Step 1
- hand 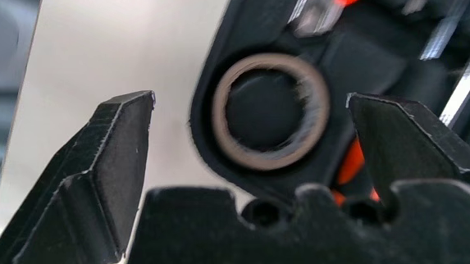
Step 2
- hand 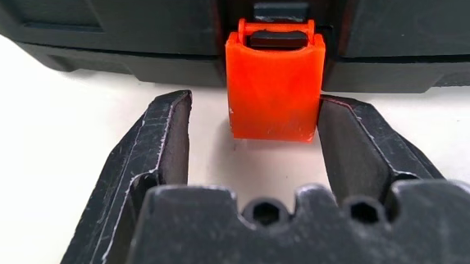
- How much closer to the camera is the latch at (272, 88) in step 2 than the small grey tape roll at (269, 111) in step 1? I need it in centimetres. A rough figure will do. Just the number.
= 3
